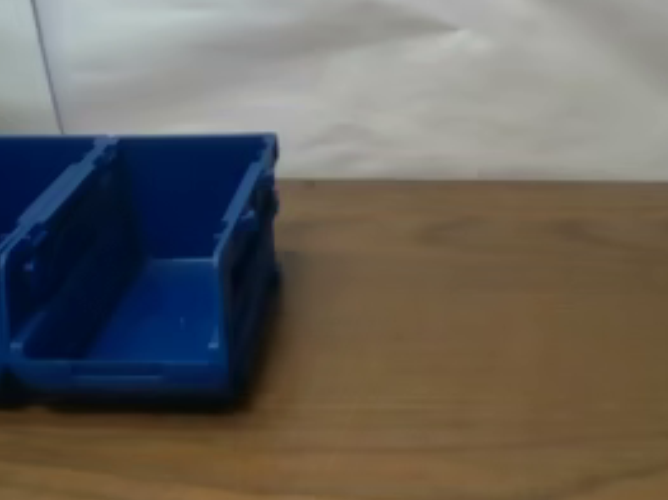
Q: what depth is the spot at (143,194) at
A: 49.2 cm
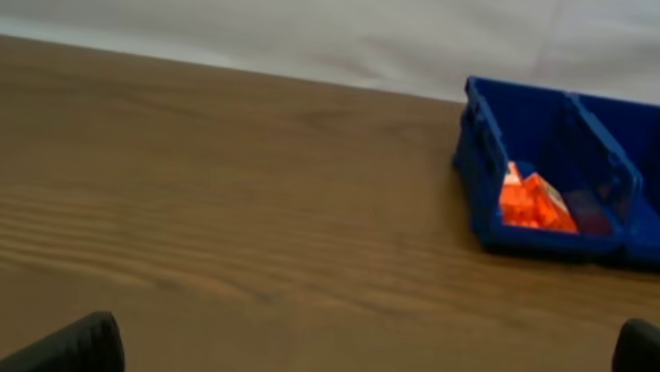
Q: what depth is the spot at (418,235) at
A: 39.2 cm
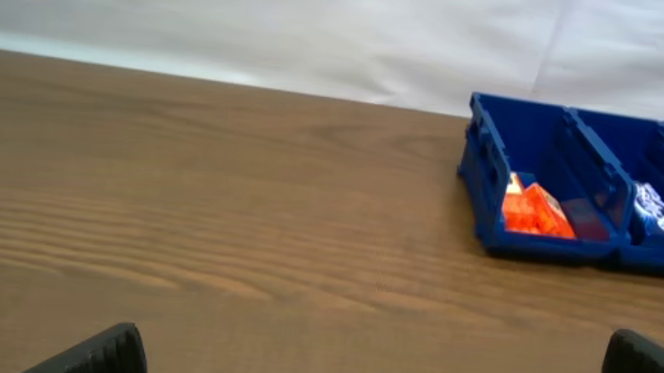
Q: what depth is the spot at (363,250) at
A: 37.2 cm
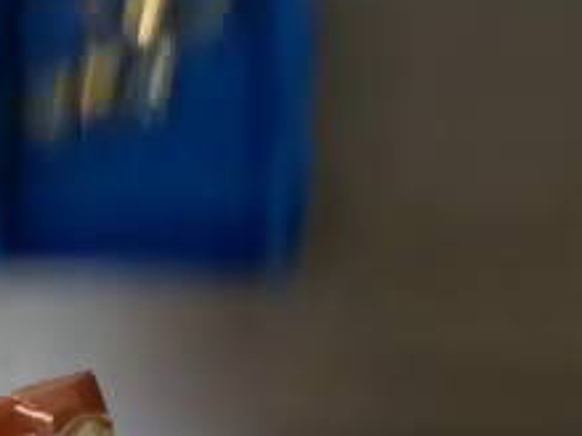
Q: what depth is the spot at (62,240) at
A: 30.0 cm
